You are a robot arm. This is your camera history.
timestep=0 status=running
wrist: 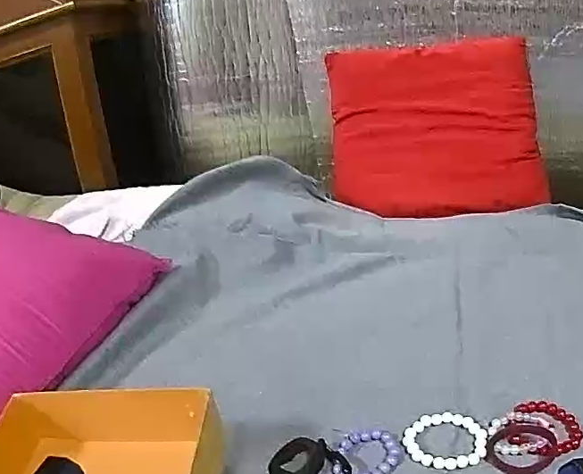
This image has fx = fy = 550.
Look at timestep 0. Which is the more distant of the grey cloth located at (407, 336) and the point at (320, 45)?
the point at (320, 45)

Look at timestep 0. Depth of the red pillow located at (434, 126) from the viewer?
98.0 centimeters

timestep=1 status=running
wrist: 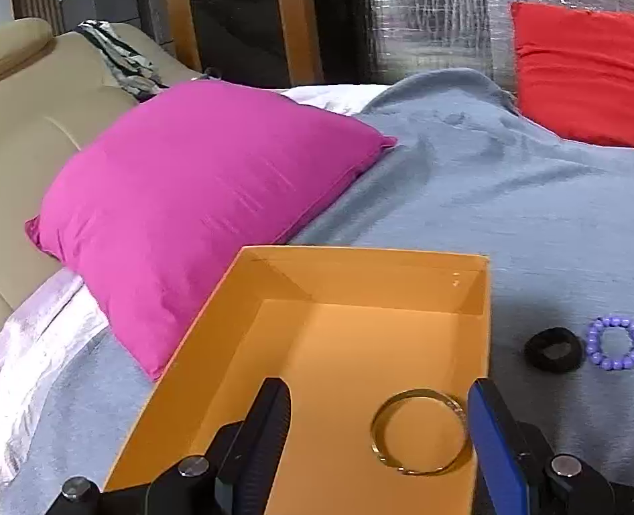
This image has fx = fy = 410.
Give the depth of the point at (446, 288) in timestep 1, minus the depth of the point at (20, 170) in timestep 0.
-80.6 centimeters

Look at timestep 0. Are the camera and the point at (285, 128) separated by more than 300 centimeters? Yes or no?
no

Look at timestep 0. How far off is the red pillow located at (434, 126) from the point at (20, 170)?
86.5 centimeters

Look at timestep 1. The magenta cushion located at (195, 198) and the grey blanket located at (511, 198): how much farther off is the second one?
8.7 centimeters

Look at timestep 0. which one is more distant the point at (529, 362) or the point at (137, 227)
the point at (137, 227)

